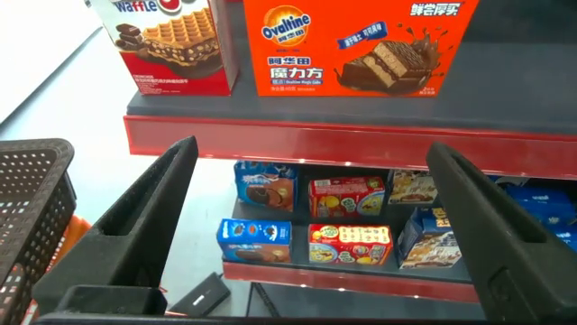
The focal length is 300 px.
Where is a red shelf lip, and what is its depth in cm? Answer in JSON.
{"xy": [361, 143], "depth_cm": 24.3}
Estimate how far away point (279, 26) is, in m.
0.22
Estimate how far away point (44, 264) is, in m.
0.28
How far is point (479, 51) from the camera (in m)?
0.29
